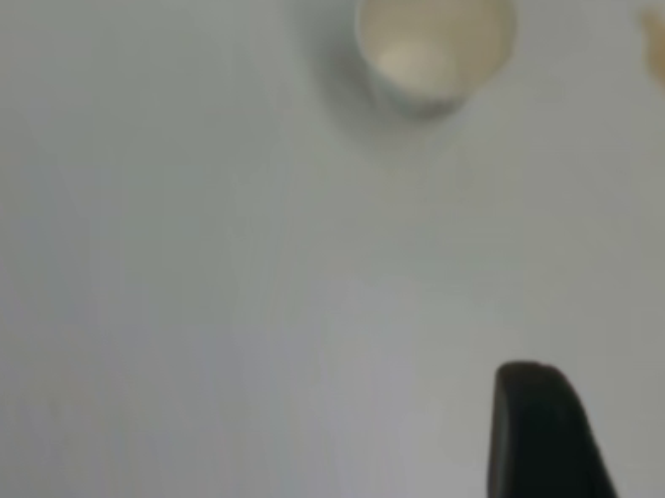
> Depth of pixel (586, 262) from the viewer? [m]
0.642 m.
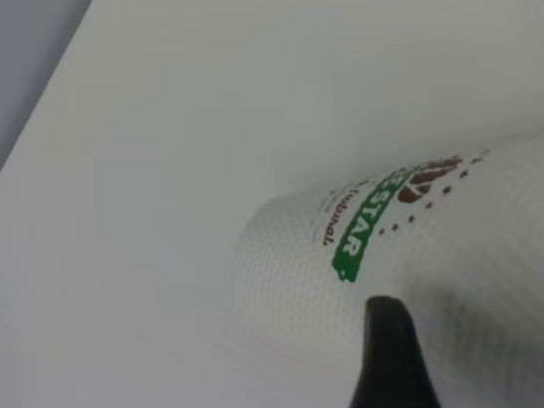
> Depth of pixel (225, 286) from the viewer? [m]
0.297 m.
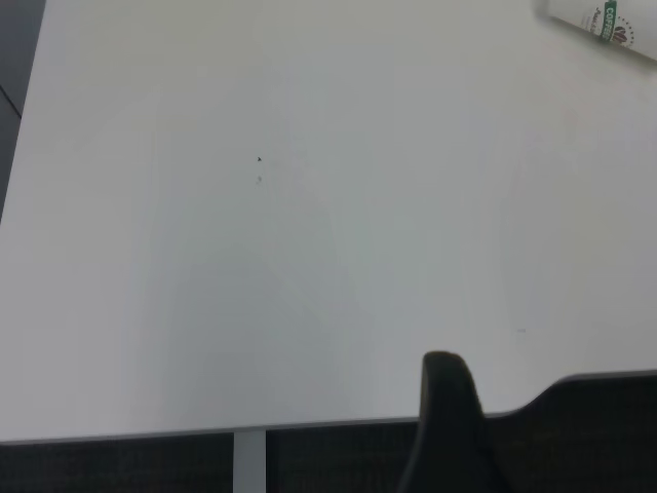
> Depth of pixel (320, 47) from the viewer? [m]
0.624 m.
